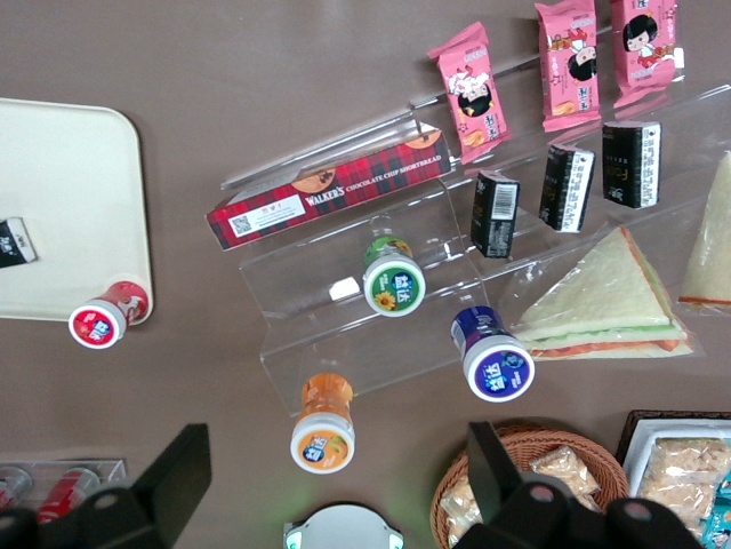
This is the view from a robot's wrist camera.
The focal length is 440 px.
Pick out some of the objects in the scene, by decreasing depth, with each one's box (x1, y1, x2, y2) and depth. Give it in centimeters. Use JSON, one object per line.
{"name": "wrapped bread snack", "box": [530, 446, 601, 511], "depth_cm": 63.4}
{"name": "brown wicker basket", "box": [431, 425, 628, 549], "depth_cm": 62.2}
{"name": "black small box", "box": [0, 217, 37, 268], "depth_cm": 51.5}
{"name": "white tray", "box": [0, 98, 153, 321], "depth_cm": 51.0}
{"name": "clear plastic shelf", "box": [223, 82, 731, 415], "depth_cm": 49.9}
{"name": "pink snack packet", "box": [427, 22, 511, 165], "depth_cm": 42.6}
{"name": "red plaid cookie box", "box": [207, 129, 451, 249], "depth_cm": 42.4}
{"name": "pink snack packet", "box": [611, 0, 677, 108], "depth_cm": 42.1}
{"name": "pink snack packet", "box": [536, 0, 601, 132], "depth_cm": 41.7}
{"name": "black small box", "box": [471, 170, 520, 258], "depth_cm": 39.8}
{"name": "black small box", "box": [539, 145, 595, 232], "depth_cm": 39.2}
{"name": "black small box", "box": [602, 121, 661, 208], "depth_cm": 39.1}
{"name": "wrapped sandwich", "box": [511, 228, 692, 359], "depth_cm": 34.9}

